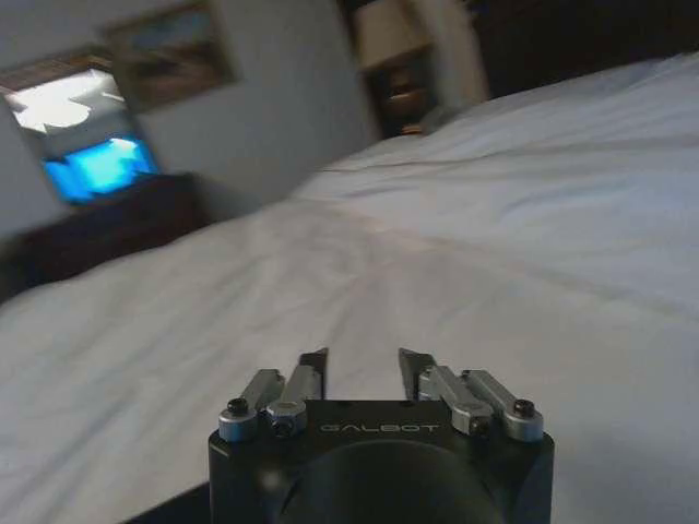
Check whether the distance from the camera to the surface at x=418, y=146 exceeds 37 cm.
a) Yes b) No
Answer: a) Yes
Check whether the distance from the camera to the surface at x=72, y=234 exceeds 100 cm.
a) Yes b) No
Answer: a) Yes
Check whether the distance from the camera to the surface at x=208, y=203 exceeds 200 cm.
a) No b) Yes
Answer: b) Yes
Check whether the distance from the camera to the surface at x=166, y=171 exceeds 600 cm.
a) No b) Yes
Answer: a) No
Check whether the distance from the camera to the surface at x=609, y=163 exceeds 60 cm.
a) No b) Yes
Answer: a) No
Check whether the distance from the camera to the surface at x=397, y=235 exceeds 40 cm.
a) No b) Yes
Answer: b) Yes
